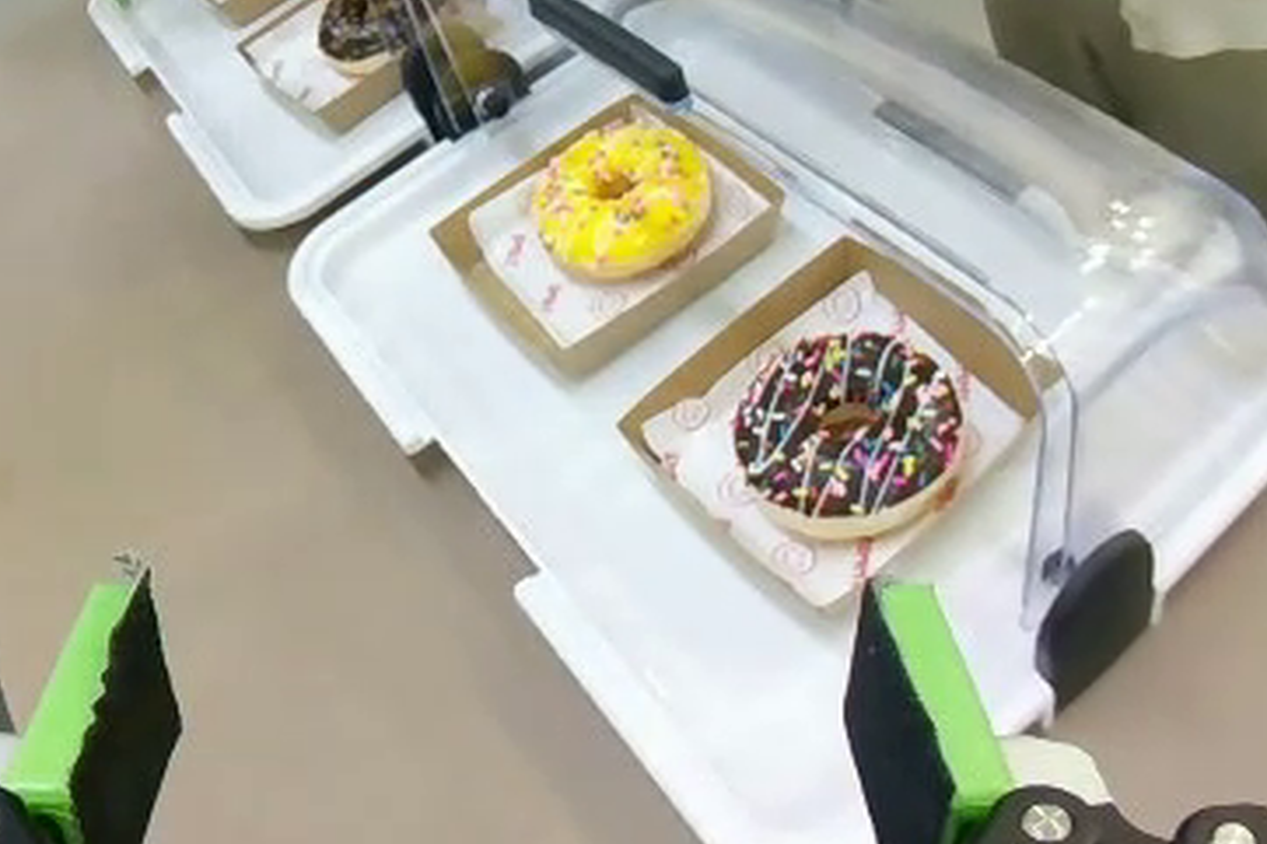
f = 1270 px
To set a block down between the sprinkled chocolate donut seen at (848,429) and the yellow donut seen at (624,201) in the image, which side of the sprinkled chocolate donut seen at (848,429) should it go on, right or left?
Options: right | left
left
If this photo were rotated a full 360 degrees, would the yellow donut seen at (624,201) end up to the left or right of the sprinkled chocolate donut seen at (848,429)?
Options: right | left
left
